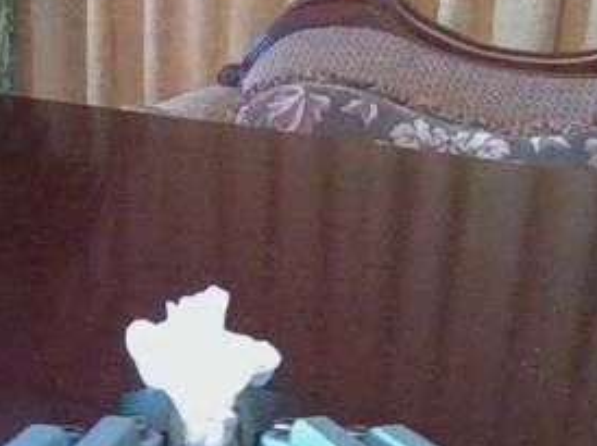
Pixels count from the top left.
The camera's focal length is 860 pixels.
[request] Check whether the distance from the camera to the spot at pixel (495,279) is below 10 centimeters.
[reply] No
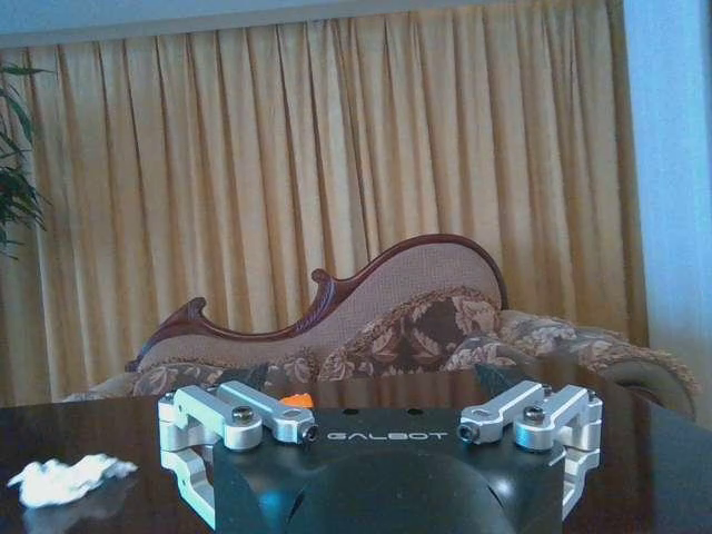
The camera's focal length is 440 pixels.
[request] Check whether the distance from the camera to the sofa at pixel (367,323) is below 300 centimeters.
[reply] Yes
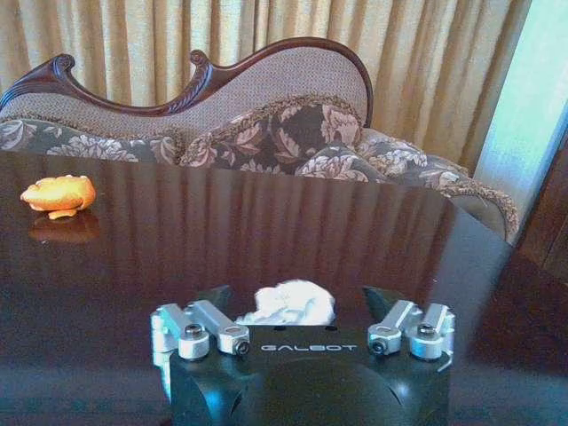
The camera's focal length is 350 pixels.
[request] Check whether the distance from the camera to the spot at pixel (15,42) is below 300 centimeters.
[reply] Yes
